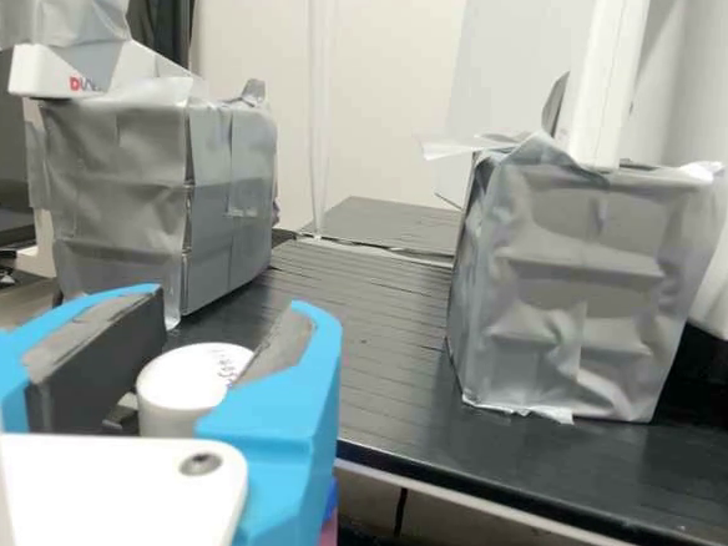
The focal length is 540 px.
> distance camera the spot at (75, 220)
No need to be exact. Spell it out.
Thirty-one centimetres
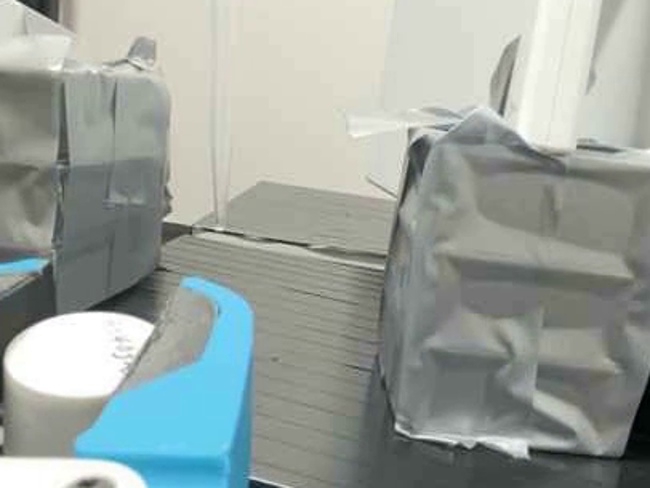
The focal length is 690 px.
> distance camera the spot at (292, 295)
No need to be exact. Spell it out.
Forty-one centimetres
